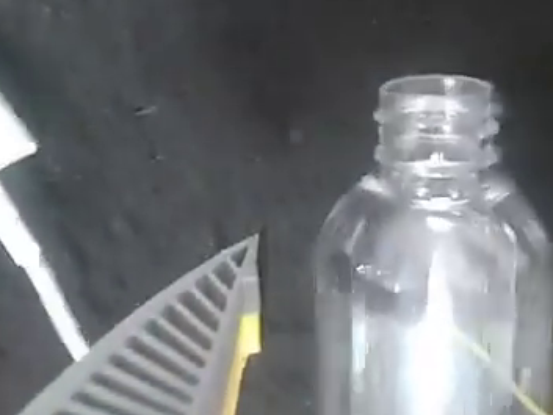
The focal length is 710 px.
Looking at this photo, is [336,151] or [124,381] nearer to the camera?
[124,381]

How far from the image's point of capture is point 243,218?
0.532ft

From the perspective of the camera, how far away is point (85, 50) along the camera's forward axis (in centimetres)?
15.7

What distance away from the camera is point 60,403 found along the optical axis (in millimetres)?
94

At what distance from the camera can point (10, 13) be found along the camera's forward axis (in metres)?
0.157

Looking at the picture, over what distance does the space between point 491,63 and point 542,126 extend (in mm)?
18

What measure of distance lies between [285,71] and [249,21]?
0.042 ft

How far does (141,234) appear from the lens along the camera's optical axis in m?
0.166

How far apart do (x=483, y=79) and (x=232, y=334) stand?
7.7 cm

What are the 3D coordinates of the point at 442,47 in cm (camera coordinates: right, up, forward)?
(3.5, 3.4, 14.5)

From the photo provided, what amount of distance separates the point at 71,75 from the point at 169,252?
44mm

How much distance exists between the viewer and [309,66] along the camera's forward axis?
15.1 centimetres

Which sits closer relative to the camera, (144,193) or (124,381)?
(124,381)

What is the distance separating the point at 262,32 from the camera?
150 mm

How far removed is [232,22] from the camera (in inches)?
5.93

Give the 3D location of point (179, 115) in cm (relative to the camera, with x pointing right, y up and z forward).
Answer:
(-2.1, 2.0, 15.7)

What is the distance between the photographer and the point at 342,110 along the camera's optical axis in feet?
0.498

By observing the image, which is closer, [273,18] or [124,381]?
[124,381]

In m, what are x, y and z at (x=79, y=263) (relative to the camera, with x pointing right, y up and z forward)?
(-0.045, -0.013, 0.170)

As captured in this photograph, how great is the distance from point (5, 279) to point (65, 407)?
0.089 metres

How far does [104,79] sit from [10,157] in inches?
1.08
